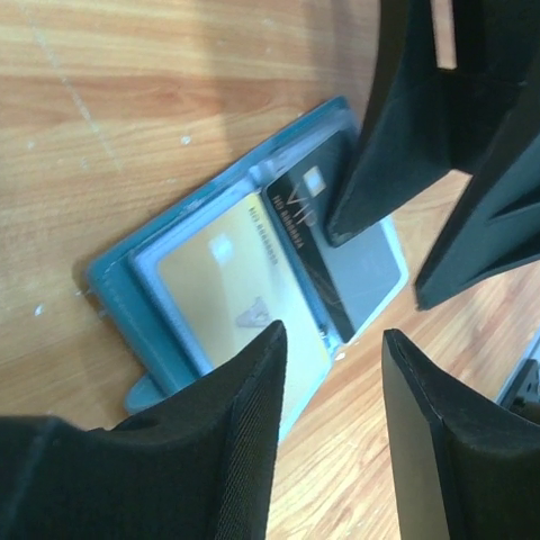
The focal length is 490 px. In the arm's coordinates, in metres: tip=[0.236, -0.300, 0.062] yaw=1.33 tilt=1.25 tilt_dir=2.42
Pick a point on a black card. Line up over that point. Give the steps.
Black card: pixel (306, 219)
Where the gripper would land: (233, 333)
Error right in the picture ≈ 0.034 m
Error up in the picture ≈ 0.049 m
Picture right, in the arm's axes = (cos(yaw), sin(yaw)) = (cos(1.33), sin(1.33)) = (0.238, 0.971)
Picture up, in the arm's axes = (-sin(yaw), cos(yaw)) = (-0.971, 0.238)
Move = error right × picture right + error up × picture up = 0.034 × (0.238, 0.971) + 0.049 × (-0.971, 0.238) = (-0.039, 0.045) m
Target = tip + move = (0.236, -0.300) + (-0.039, 0.045) = (0.197, -0.255) m
Distance to move = √((-0.039)² + 0.045²) = 0.060 m
Lined up before the move (within 0.02 m)? 0.060 ≥ 0.02, so no
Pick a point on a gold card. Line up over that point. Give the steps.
Gold card: pixel (223, 282)
Where the gripper would land: (233, 333)
Error right in the picture ≈ -0.006 m
Error up in the picture ≈ 0.018 m
Picture right, in the arm's axes = (cos(yaw), sin(yaw)) = (cos(1.33), sin(1.33)) = (0.238, 0.971)
Picture up, in the arm's axes = (-sin(yaw), cos(yaw)) = (-0.971, 0.238)
Move = error right × picture right + error up × picture up = -0.006 × (0.238, 0.971) + 0.018 × (-0.971, 0.238) = (-0.019, -0.002) m
Target = tip + move = (0.236, -0.300) + (-0.019, -0.002) = (0.217, -0.302) m
Distance to move = √((-0.019)² + (-0.002)²) = 0.019 m
Lined up before the move (within 0.02 m)? 0.019 < 0.02, so yes
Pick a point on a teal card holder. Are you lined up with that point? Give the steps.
Teal card holder: pixel (119, 295)
Where the gripper would land: (233, 333)
Error right in the picture ≈ -0.043 m
Error up in the picture ≈ 0.010 m
Picture right, in the arm's axes = (cos(yaw), sin(yaw)) = (cos(1.33), sin(1.33)) = (0.238, 0.971)
Picture up, in the arm's axes = (-sin(yaw), cos(yaw)) = (-0.971, 0.238)
Move = error right × picture right + error up × picture up = -0.043 × (0.238, 0.971) + 0.010 × (-0.971, 0.238) = (-0.020, -0.039) m
Target = tip + move = (0.236, -0.300) + (-0.020, -0.039) = (0.216, -0.339) m
Distance to move = √((-0.020)² + (-0.039)²) = 0.044 m
Lined up (within 0.02 m)? 0.044 ≥ 0.02, so no
